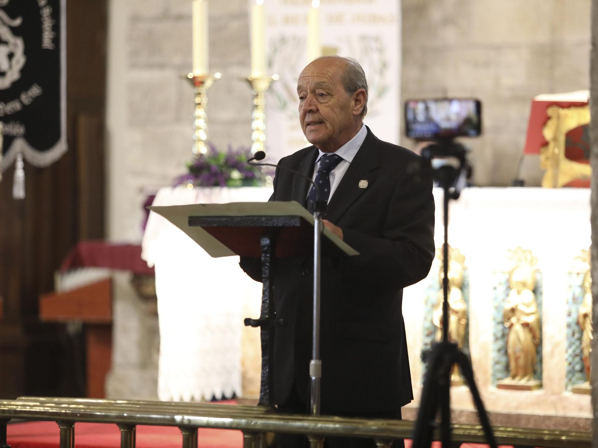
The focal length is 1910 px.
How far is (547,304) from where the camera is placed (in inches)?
298

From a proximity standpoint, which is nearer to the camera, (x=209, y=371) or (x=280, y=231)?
(x=280, y=231)

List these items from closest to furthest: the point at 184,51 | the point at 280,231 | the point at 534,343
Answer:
the point at 280,231, the point at 534,343, the point at 184,51

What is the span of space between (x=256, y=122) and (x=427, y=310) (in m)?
1.15

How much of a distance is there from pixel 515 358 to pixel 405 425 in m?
3.41

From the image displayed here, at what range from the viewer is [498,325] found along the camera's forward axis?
7.67m

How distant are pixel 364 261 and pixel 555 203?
3.10 m

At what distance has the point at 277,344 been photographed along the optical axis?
493cm

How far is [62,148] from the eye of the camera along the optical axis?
10.9 m

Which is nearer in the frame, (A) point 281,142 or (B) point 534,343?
(B) point 534,343

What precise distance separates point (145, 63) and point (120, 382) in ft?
6.33

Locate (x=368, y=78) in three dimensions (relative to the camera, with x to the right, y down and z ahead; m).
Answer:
(0.38, -0.79, 10.33)

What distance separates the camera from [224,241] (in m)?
4.79

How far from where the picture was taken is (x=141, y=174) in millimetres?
11569

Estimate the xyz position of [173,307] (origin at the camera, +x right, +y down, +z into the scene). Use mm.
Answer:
(-534, 354, 8144)

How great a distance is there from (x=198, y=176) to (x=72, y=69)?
4818 millimetres

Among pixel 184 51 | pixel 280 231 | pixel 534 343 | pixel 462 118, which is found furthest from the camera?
pixel 184 51

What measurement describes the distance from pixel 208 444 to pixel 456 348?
3034 mm

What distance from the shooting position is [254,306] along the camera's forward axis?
26.9 ft

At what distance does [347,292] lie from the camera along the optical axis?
15.9 feet

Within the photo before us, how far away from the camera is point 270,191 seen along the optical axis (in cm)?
805

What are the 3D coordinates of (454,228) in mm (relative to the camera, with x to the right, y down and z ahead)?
(637, 18, 7804)

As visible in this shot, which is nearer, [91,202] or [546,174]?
[546,174]
